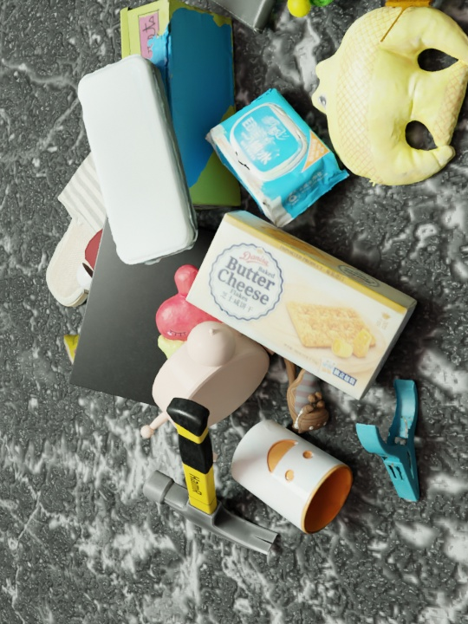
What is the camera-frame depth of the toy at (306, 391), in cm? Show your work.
Edge pixels: (285, 359), (302, 433)
Actual size parallel to the image plane ≈ 8.2 cm
Size in the image = √((302 - 285)² + (433 - 359)²) = 76 px
Focal length ≈ 800 px
Depth = focal length · actual size / size in the image = 800 · 8.2 / 76 = 86.3 cm
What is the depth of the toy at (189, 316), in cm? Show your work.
Edge pixels: (190, 264), (168, 357)
Actual size parallel to the image plane ≈ 10.9 cm
Size in the image = √((190 - 168)² + (357 - 264)²) = 96 px
Depth = focal length · actual size / size in the image = 800 · 10.9 / 96 = 90.8 cm
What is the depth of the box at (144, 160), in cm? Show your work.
Edge pixels: (111, 64), (161, 258)
Actual size parallel to the image plane ≈ 21.0 cm
Size in the image = √((161 - 111)² + (258 - 64)²) = 200 px
Depth = focal length · actual size / size in the image = 800 · 21.0 / 200 = 84.0 cm
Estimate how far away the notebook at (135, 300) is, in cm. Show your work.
Edge pixels: (194, 244), (154, 404)
Actual size parallel to the image plane ≈ 19.8 cm
Size in the image = √((194 - 154)² + (404 - 244)²) = 165 px
Depth = focal length · actual size / size in the image = 800 · 19.8 / 165 = 96.0 cm
